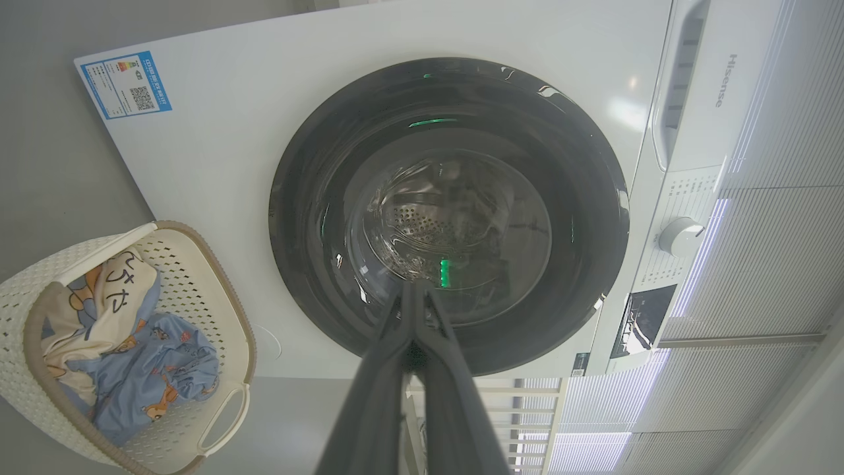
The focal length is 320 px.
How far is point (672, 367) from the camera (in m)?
1.973
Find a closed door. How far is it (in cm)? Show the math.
Location: (309, 164)
Edges: (273, 183), (626, 242)
Apparent size = sqrt((626 - 273)^2 + (242 - 183)^2) = 358 px
True size ≈ 45.6 cm
Depth = focal length * true size / apparent size = 320 * 45.6 / 358 = 40.8 cm
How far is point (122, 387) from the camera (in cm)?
38.1
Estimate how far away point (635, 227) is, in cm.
44.1
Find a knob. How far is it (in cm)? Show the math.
Location: (679, 236)
Edges: (671, 254), (691, 218)
Apparent size = sqrt((691 - 671)^2 + (254 - 218)^2) = 41 px
True size ≈ 5.3 cm
Depth = focal length * true size / apparent size = 320 * 5.3 / 41 = 41.4 cm
